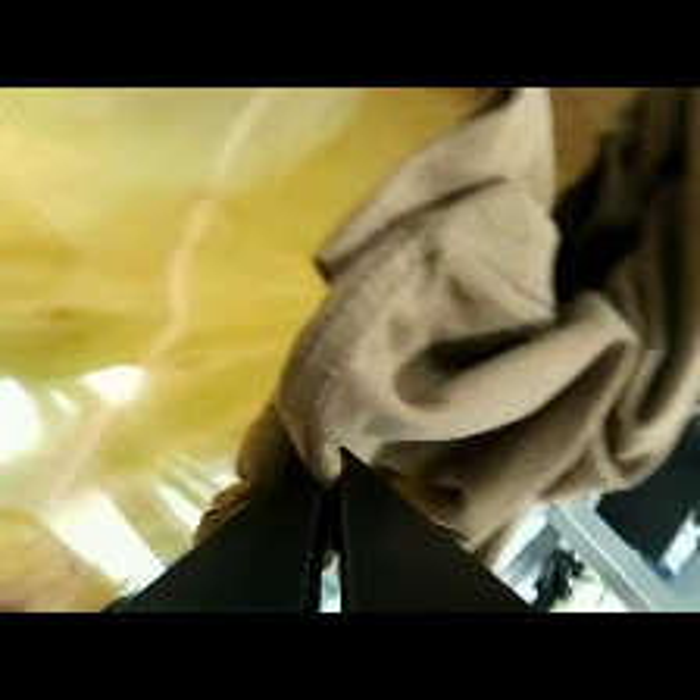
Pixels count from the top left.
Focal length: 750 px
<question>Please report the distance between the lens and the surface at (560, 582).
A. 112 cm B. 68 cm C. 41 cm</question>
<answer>B</answer>
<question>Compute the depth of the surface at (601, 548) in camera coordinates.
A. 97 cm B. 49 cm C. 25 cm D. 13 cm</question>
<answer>B</answer>
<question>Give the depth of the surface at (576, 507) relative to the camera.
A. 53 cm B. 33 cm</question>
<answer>A</answer>
